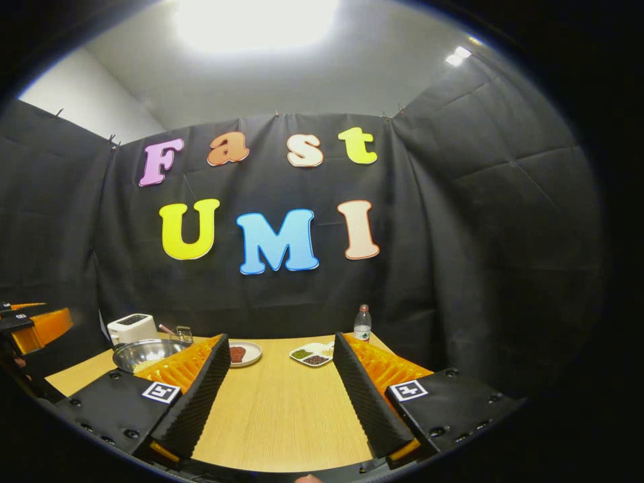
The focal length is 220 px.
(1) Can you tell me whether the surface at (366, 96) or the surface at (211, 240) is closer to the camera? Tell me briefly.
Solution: Looks like the surface at (211, 240).
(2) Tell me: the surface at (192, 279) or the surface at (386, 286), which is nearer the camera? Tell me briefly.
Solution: The surface at (192, 279), by the look of it.
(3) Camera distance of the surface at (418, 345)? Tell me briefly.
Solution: It's 93.5 cm away.
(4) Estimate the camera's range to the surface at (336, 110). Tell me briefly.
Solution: 206.2 cm from the camera.
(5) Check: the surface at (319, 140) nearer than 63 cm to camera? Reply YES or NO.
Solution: NO
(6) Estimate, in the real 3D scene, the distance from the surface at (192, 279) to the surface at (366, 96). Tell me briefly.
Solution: Roughly 261.2 cm.
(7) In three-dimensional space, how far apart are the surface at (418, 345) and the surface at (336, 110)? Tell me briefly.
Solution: Somewhere around 258.3 cm.
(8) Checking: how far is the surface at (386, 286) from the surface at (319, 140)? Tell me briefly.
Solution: About 95.3 cm.
